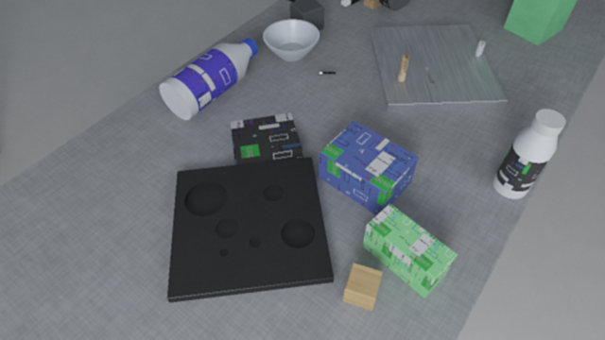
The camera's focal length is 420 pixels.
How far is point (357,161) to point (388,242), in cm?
10.9 cm
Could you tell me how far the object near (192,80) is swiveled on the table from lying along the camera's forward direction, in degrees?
38 deg
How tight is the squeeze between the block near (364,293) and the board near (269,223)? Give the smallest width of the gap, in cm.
1.6 cm
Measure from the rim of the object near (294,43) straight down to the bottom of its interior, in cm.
3.1 cm
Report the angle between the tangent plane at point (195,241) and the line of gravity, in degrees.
90 deg
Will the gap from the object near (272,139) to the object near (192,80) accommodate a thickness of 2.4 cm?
yes
